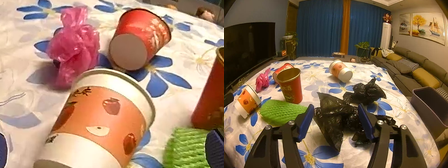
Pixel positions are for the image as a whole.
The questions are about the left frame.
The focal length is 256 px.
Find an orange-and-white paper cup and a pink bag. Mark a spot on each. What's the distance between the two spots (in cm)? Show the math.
Orange-and-white paper cup: pixel (97, 132), depth ~ 15.2 cm
Pink bag: pixel (74, 49), depth ~ 26.2 cm
Gap across the image ~ 6.4 cm
Depth gap = 26.2 - 15.2 = 11.0 cm
Straight-line distance = sqrt(gap across the image**2 + depth gap**2) = sqrt(6.4**2 + 11.0**2) = 12.7 cm
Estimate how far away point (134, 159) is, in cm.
20.9
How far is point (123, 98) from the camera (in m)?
0.17
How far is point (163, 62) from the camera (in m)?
0.37
